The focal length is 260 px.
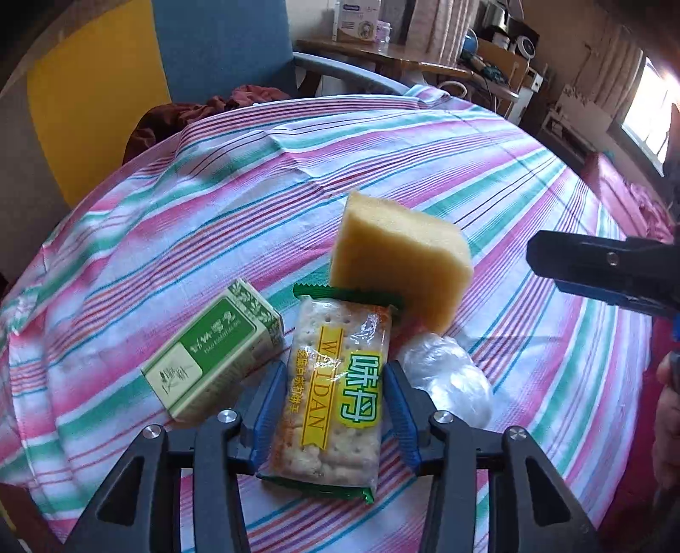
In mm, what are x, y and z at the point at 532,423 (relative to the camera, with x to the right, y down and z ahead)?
(136, 87, 124)

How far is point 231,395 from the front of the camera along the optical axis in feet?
0.401

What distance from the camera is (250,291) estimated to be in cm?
12.2

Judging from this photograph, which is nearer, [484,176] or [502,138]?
[484,176]

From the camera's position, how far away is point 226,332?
0.366 ft

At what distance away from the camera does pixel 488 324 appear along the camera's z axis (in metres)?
0.159

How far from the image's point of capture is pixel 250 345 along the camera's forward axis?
4.38 inches

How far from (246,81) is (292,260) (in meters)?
0.704

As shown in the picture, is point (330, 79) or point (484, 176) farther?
point (330, 79)

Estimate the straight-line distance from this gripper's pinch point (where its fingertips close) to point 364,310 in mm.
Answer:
32

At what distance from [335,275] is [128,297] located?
14.6 centimetres

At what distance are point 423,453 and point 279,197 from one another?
19.3 cm

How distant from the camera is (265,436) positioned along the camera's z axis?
0.077m

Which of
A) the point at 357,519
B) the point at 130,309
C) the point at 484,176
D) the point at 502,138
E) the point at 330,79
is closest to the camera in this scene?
the point at 357,519

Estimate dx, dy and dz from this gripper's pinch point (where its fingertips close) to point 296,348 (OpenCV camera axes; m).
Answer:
(-0.017, -0.011, -0.014)

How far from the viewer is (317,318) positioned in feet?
0.414

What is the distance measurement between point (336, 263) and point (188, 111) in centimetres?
42.4

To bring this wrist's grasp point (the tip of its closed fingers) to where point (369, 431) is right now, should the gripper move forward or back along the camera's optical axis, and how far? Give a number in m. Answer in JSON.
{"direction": "back", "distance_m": 0.033}

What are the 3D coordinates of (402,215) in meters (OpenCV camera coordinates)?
(0.036, -0.043, 0.131)

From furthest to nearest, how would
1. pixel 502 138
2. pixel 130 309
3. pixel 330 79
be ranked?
pixel 330 79 → pixel 502 138 → pixel 130 309

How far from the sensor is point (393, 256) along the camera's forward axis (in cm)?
12.0

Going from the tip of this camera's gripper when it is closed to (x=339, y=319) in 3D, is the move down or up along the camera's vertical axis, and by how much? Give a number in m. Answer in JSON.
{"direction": "up", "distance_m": 0.024}

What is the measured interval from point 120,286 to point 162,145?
0.609 feet

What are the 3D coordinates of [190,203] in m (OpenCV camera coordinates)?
(-0.119, -0.076, 0.182)

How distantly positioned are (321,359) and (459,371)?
0.066 m

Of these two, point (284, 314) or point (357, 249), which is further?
point (284, 314)

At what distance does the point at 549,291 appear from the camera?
17.9cm
